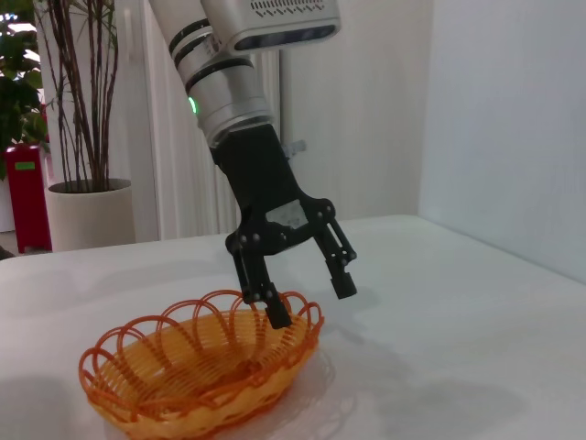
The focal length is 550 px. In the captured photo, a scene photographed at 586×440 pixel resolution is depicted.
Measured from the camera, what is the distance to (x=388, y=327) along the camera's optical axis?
0.524 meters

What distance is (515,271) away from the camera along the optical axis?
26.24 inches

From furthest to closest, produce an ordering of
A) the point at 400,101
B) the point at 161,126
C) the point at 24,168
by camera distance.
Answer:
the point at 24,168 > the point at 161,126 > the point at 400,101

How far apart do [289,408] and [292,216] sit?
13.8 centimetres

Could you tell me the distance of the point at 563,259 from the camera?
0.665m

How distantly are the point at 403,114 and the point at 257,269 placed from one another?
74.5 cm

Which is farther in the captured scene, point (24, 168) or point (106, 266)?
point (24, 168)

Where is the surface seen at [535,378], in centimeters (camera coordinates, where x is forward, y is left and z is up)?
(44.0, -18.5, -12.3)

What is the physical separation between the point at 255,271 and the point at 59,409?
17.7 centimetres

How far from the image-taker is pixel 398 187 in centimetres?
109.5

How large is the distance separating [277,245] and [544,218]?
1.435 ft

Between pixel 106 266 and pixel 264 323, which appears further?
pixel 106 266

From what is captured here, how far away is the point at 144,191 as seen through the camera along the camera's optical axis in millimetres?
1961

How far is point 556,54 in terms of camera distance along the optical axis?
0.649m

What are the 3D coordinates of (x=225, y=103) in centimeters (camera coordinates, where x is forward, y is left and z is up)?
(38.5, 5.1, 8.2)

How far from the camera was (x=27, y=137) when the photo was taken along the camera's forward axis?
2901mm

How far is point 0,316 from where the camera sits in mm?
562

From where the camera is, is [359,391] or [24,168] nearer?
[359,391]

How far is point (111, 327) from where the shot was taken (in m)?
0.532

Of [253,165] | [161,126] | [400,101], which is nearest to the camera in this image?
[253,165]

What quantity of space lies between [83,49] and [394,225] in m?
1.909

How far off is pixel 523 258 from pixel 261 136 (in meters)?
0.471

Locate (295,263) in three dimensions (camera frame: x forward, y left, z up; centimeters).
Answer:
(69.5, 0.5, -5.3)
